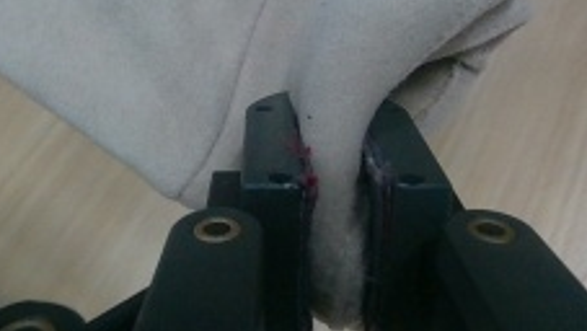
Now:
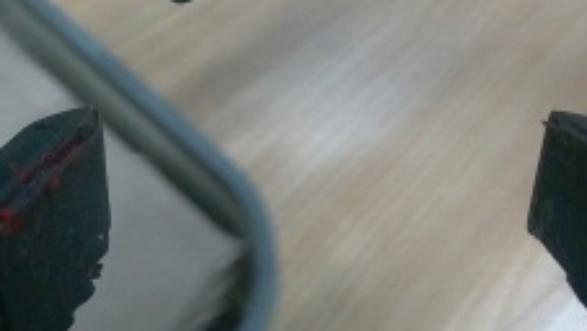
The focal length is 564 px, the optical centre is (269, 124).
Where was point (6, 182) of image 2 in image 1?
on the gripper
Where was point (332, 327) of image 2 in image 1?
out of view
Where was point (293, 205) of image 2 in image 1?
hidden
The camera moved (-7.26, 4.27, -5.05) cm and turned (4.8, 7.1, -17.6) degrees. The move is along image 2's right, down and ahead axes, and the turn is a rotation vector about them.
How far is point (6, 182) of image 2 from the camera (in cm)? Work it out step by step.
In image 1: it moves with the camera, so can't triangulate
Depth by eye ~ 7.0 cm
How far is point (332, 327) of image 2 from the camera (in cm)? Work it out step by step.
In image 1: out of view, so can't triangulate
Depth by eye ~ 21.2 cm
